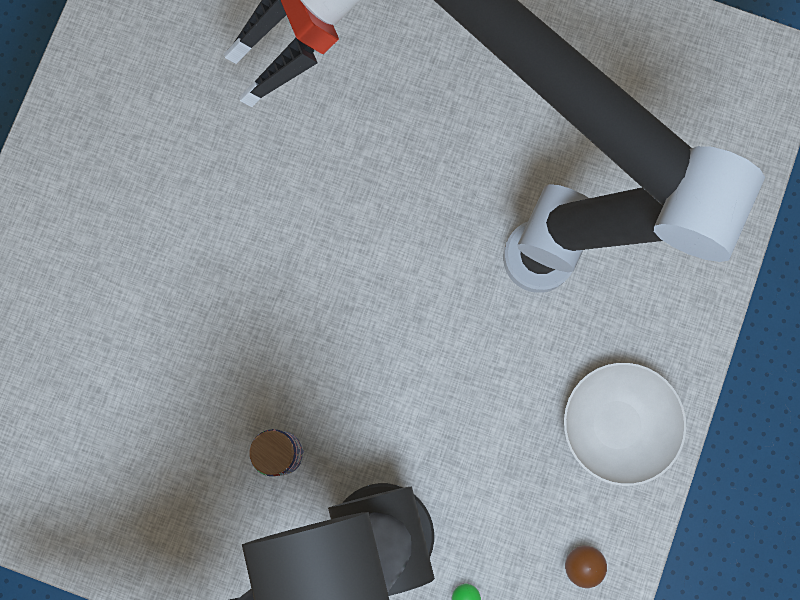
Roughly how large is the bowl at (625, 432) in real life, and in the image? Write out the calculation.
True span ≈ 16.7 cm
Edge pixels: (625, 363), (625, 485)
Span in pixels = 485 - 363 = 122 px
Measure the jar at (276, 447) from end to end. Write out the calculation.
True span ≈ 5.8 cm
Edge pixels: (276, 429), (276, 475)
Span in pixels = 475 - 429 = 46 px
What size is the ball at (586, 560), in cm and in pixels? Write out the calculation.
True span ≈ 5.4 cm
Edge pixels: (586, 546), (586, 587)
Span in pixels = 587 - 546 = 41 px
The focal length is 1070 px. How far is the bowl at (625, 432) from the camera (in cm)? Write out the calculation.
Distance = focal length × true span / span in pixels = 1070 × 16.7 / 122 = 146.5 cm
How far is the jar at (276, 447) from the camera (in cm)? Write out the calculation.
Distance = focal length × true span / span in pixels = 1070 × 5.8 / 46 = 134.9 cm
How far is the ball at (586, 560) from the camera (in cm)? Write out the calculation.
Distance = focal length × true span / span in pixels = 1070 × 5.4 / 41 = 140.9 cm
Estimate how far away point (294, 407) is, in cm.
151.4
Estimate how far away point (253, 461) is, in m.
1.367
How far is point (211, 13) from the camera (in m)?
1.601
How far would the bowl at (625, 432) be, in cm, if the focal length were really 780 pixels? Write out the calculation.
Distance = focal length × true span / span in pixels = 780 × 16.7 / 122 = 106.8 cm
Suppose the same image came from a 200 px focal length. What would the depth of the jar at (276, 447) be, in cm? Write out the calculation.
Distance = focal length × true span / span in pixels = 200 × 5.8 / 46 = 25.2 cm
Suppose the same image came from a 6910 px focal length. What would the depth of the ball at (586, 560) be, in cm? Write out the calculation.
Distance = focal length × true span / span in pixels = 6910 × 5.4 / 41 = 910.1 cm
